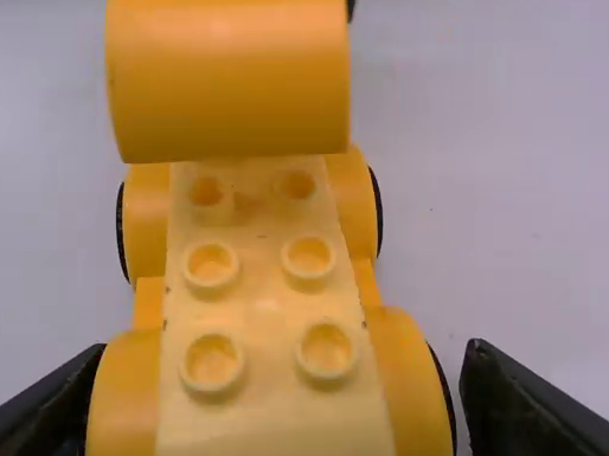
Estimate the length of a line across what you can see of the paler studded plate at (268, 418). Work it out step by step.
Physical size ~ 2.8 cm
Edges: (164, 316), (364, 316)
Size in the image = 364 - 164 = 200 px
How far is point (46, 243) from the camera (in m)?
0.131
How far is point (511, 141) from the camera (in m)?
0.165
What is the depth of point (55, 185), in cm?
14.6
